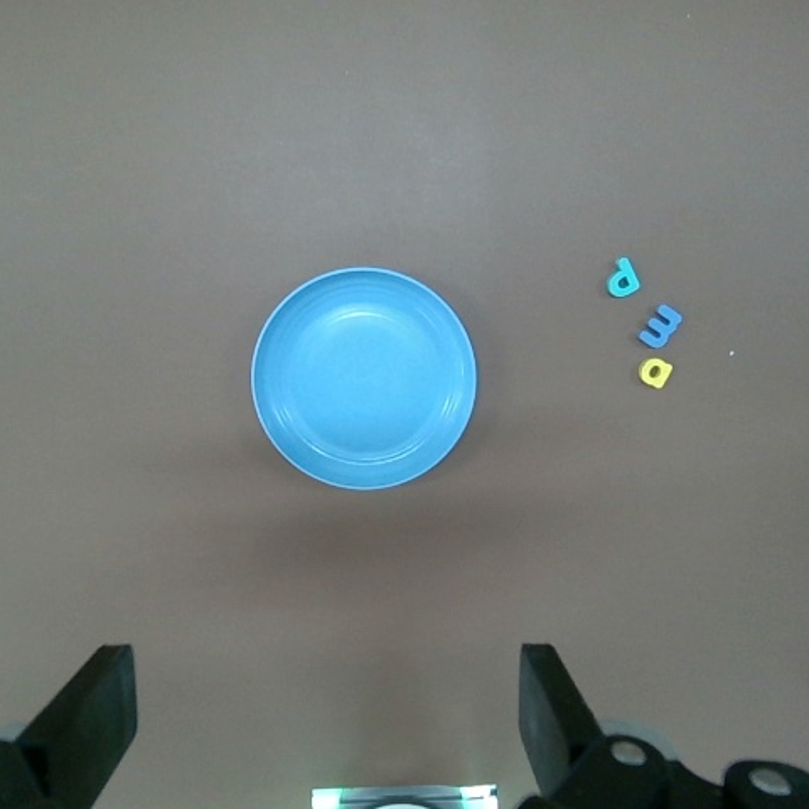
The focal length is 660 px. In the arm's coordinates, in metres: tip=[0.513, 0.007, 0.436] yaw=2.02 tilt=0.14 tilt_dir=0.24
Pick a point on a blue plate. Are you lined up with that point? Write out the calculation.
Blue plate: pixel (363, 358)
Spot straight below the gripper: (373, 370)
Offset right in the picture: about -0.009 m
Offset up in the picture: about 0.011 m
Picture right, in the arm's axes = (cos(yaw), sin(yaw)) = (cos(2.02), sin(2.02)) = (-0.434, 0.901)
Picture up, in the arm's axes = (-sin(yaw), cos(yaw)) = (-0.901, -0.434)
Move = offset right * picture right + offset up * picture up = -0.009 * (-0.434, 0.901) + 0.011 * (-0.901, -0.434) = (-0.006, -0.013) m
Target = tip + move = (0.513, 0.007) + (-0.006, -0.013) = (0.507, -0.006) m
Length of the move = sqrt((-0.006)^2 + (-0.013)^2) = 0.014 m
Lined up (within 0.02 m)? 0.014 < 0.02, so yes
